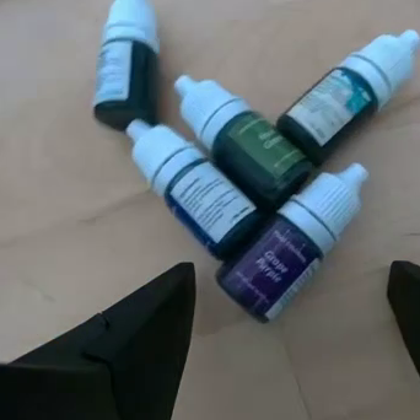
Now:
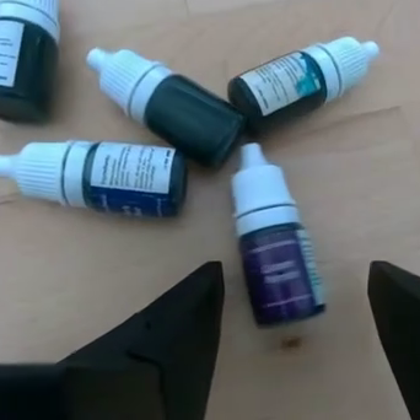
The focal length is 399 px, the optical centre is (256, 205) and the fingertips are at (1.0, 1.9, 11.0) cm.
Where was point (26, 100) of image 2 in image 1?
[137, 108]
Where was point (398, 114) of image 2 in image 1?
out of view
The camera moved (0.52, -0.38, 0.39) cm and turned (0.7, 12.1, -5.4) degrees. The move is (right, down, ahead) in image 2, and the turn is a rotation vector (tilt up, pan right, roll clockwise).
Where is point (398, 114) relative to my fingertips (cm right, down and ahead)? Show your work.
In image 1: out of view, so can't triangulate
Estimated depth ≈ 13.4 cm
Right of the camera = (x - centre x) × depth / focal length = (398 - 256) × 13.4 / 399 = 4.8 cm
Down from the camera = (y - centre y) × depth / focal length = (114 - 205) × 13.4 / 399 = -3.1 cm
From the fingertips = (right, down, depth) - fingertips = (4.8, -3.1, 13.4) - (1.0, 1.9, 11.0) = (3.8, -5.0, 2.4) cm
Would closing now pinch that exact spot? no
